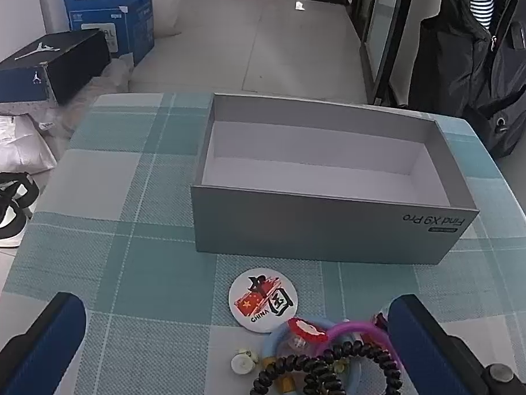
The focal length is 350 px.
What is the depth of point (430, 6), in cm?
74.1
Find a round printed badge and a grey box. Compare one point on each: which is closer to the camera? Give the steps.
Round printed badge: at (262, 296), depth ≈ 21.0 cm
Grey box: at (291, 179), depth ≈ 28.1 cm
Depths: 21.0 < 28.1
Closer to the camera: round printed badge
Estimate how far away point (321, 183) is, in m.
0.279
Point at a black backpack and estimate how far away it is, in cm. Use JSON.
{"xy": [476, 73], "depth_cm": 41.7}
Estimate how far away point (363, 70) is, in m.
1.364
